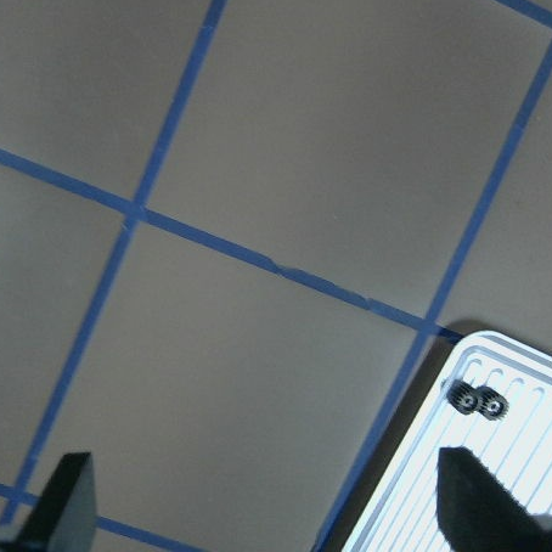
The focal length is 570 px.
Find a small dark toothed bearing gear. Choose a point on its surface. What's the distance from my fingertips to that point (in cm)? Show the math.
Where the fingertips would meet: pixel (261, 463), depth ≈ 16.0 cm
Small dark toothed bearing gear: pixel (494, 406), depth ≈ 44.0 cm
Forward = object depth − fingertip depth = 44.0 − 16.0 = 28.0 cm
Right of the fingertips ≈ 20.1 cm
Down from the fingertips ≈ 5.6 cm
Straight-line distance = √(forward² + right² + down²) = √(28.0² + 20.1² + 5.6²) = 34.9 cm
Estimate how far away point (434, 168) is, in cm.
41.2
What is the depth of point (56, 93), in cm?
38.8
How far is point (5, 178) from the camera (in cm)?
39.6
